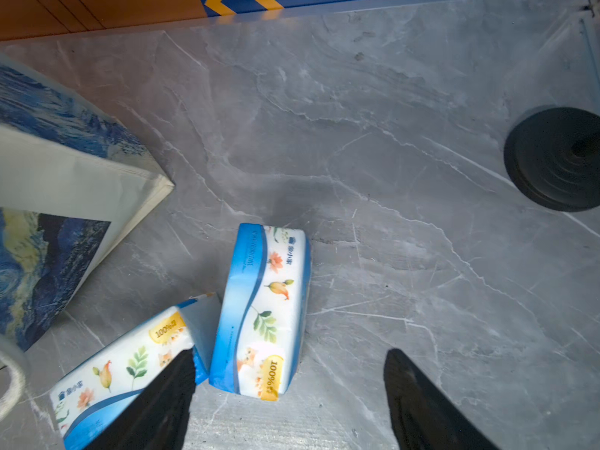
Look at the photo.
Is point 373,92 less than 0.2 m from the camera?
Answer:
nope
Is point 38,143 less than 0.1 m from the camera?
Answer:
nope
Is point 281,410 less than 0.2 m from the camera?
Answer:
nope
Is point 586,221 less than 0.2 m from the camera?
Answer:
nope
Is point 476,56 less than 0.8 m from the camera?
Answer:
yep
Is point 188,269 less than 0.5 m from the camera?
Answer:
yep
